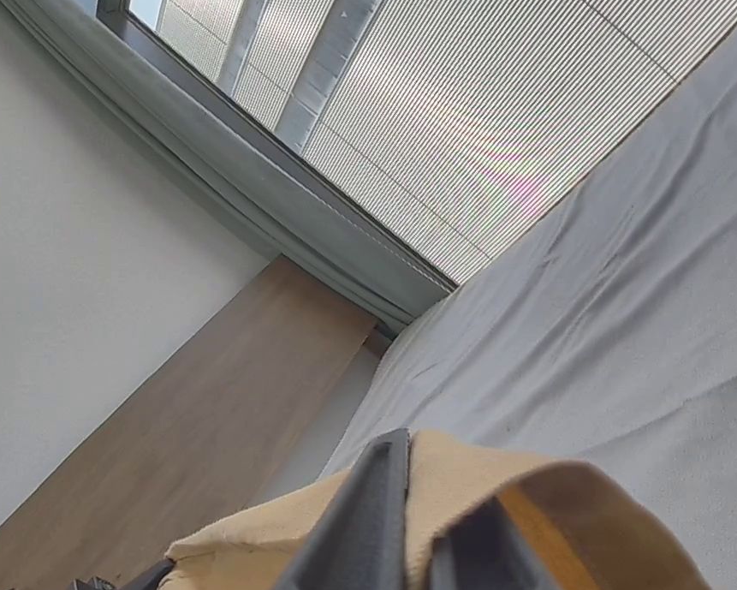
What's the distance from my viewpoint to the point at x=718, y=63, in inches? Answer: 20.5 in.
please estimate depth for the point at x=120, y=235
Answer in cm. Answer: 131.3 cm.
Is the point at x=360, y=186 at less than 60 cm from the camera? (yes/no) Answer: No.
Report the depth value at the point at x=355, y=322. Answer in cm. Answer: 143.1 cm.
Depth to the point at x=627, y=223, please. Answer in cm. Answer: 54.0 cm.
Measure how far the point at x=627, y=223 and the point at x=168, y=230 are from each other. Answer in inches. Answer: 53.0 in.
